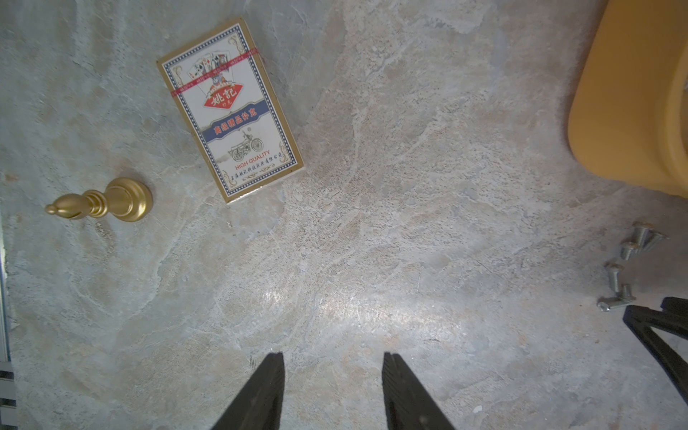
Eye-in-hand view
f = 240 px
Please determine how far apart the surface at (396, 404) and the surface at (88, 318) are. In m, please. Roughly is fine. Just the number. 0.25
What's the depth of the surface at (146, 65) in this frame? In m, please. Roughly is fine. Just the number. 0.16
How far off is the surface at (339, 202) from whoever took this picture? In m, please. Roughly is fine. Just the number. 0.18
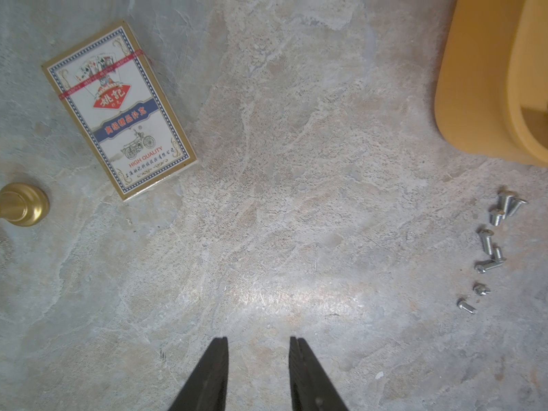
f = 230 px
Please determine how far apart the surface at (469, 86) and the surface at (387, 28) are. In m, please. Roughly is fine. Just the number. 0.07
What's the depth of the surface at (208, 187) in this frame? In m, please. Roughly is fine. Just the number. 0.17
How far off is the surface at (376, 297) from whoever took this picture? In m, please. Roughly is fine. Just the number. 0.21
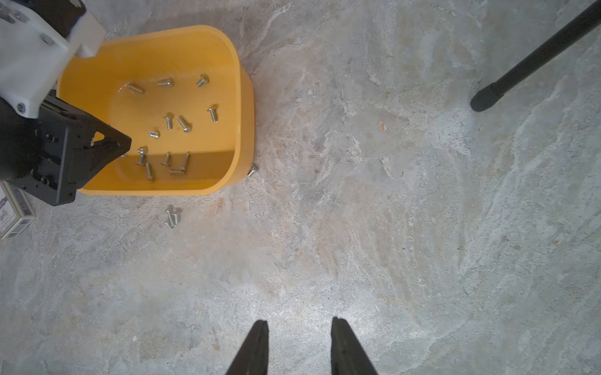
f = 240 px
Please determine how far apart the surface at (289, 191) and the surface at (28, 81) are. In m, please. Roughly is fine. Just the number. 0.24
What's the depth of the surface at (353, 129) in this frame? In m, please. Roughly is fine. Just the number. 0.28
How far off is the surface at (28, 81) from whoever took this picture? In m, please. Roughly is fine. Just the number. 0.18
